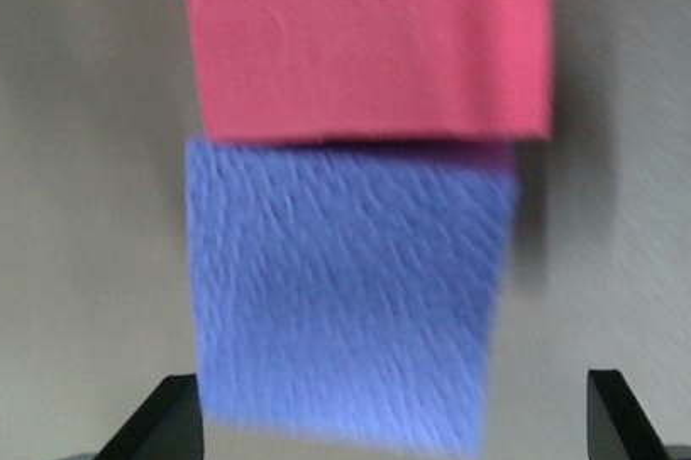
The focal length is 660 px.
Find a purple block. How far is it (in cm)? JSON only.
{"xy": [346, 296], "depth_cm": 11.6}
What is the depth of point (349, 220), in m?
0.113
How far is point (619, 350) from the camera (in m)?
0.189
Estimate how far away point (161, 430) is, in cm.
12.7
